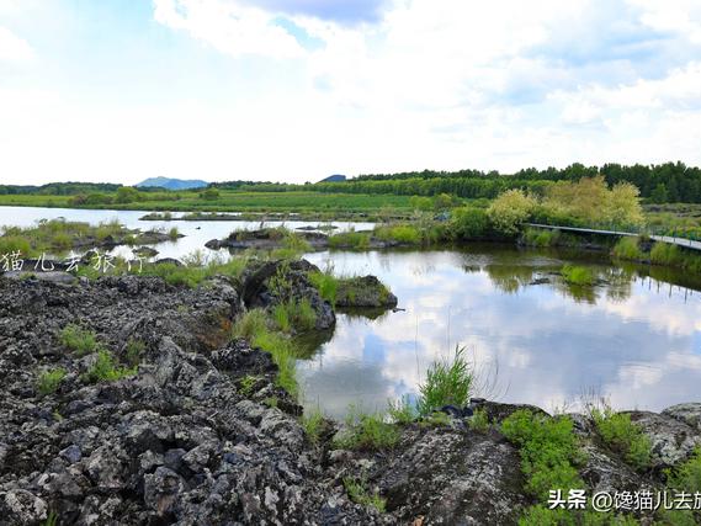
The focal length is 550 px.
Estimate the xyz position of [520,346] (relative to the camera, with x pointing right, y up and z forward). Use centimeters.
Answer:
(415, -205, 1330)

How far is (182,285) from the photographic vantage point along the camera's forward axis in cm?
1537

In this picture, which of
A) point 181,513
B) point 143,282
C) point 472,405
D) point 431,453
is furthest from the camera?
point 143,282

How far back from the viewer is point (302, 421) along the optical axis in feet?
23.0

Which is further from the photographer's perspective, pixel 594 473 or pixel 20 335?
pixel 20 335

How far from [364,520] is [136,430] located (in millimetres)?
2211

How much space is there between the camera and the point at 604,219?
39.7 meters

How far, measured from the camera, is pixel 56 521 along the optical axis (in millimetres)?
4013

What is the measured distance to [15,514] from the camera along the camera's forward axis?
3.89 metres

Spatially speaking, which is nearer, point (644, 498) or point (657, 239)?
point (644, 498)

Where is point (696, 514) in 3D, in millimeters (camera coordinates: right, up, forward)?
(2991, -2172, 4695)

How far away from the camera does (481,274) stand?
1010 inches

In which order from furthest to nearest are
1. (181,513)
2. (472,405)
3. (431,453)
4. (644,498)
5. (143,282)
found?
(143,282)
(472,405)
(431,453)
(644,498)
(181,513)

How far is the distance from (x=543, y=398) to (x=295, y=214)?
61.3m

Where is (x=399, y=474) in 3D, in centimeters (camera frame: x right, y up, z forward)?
(52, -223, 575)

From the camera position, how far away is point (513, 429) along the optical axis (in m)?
6.28

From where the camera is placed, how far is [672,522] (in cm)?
452

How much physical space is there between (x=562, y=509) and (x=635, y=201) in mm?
40861

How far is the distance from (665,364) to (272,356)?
347 inches

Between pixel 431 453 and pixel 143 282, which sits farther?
pixel 143 282

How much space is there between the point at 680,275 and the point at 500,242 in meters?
17.1

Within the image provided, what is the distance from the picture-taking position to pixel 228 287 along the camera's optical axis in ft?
48.3

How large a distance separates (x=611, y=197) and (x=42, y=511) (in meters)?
43.6
